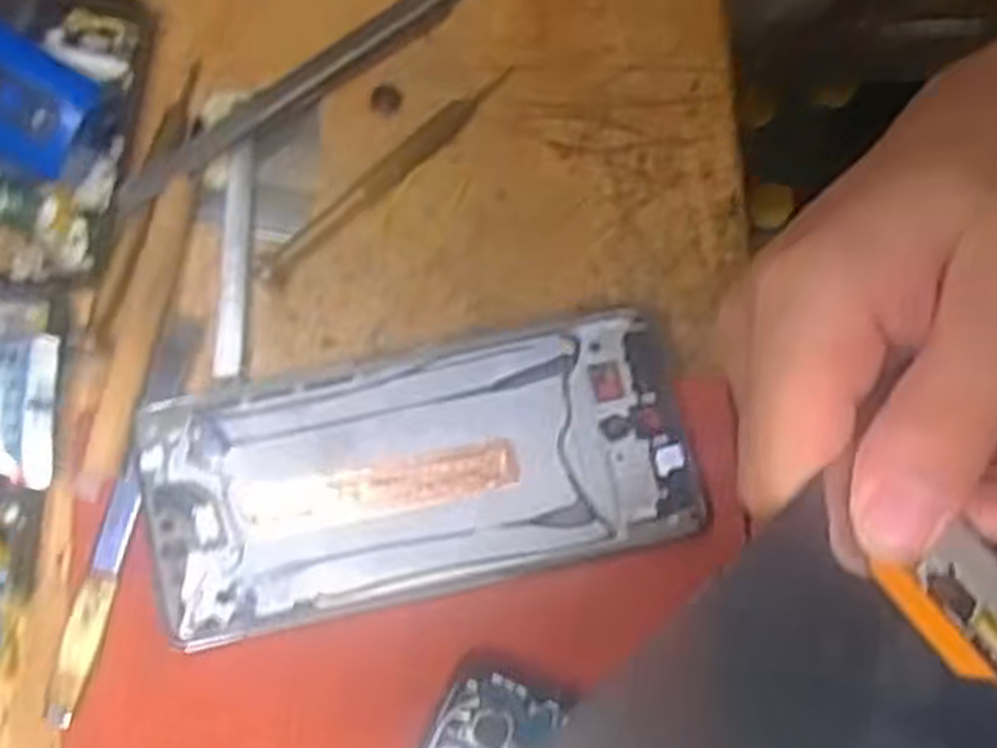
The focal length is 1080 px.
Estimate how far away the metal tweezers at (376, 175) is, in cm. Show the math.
Edges: (262, 281), (508, 72)
True size across the line of sight ≈ 10.5 cm
Size in the image = √((508 − 262)² + (281 − 72)²) = 323 px
Distance from the camera = focal length × true size / size in the image = 1080 × 10.5 / 323 = 35.1 cm
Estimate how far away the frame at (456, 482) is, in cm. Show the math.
Edges: (149, 533), (681, 410)
True size across the line of sight ≈ 16.3 cm
Size in the image = √((681 − 149)² + (533 − 410)²) = 546 px
Distance from the camera = focal length × true size / size in the image = 1080 × 16.3 / 546 = 32.2 cm
